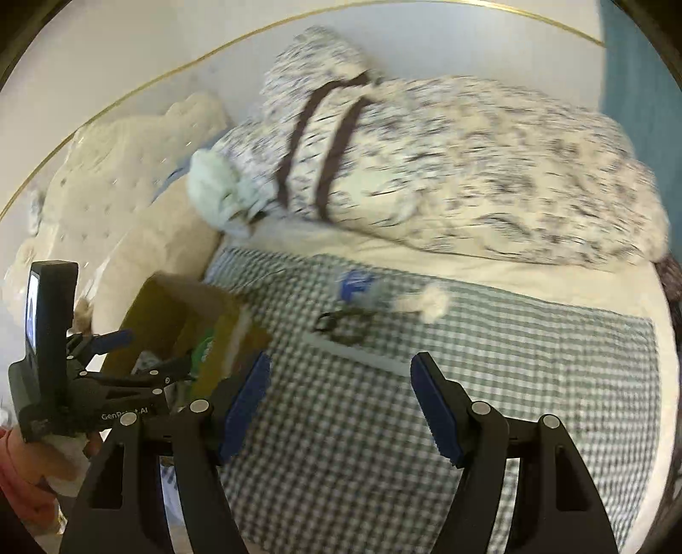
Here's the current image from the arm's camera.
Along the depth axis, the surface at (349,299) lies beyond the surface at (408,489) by 7 in.
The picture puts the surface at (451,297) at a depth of 17 in.
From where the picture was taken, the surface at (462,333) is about 16 in away.
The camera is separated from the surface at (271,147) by 20 in.
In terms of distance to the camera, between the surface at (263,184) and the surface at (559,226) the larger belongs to the surface at (263,184).
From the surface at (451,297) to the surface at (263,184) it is 18 in.
